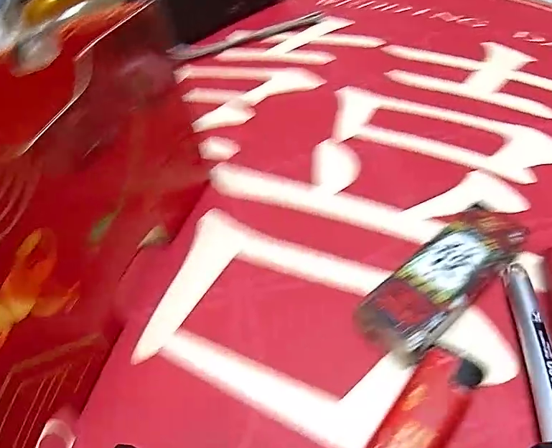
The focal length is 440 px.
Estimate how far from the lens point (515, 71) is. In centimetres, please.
24.1 centimetres
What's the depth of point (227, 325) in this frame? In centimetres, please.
14.6 centimetres
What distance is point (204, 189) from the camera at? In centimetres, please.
20.1 centimetres
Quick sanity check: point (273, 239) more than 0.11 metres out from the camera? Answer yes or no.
yes
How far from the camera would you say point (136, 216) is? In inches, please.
6.3 inches
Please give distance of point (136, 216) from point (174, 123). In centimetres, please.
4.1 centimetres
